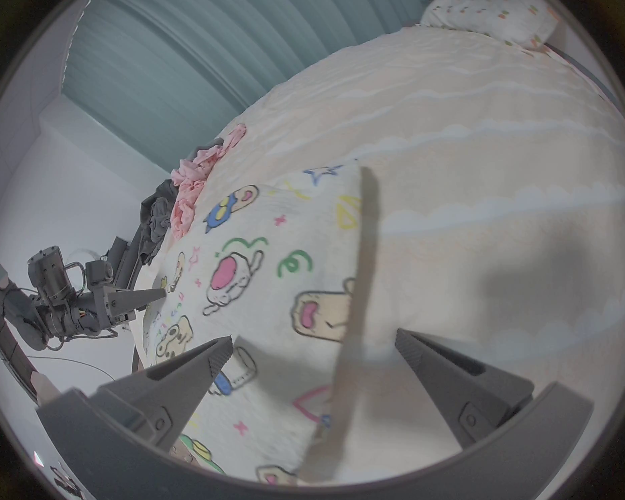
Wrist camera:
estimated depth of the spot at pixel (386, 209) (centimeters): 10.9
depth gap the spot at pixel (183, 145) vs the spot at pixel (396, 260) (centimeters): 136.0
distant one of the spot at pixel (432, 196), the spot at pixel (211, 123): spot at pixel (211, 123)
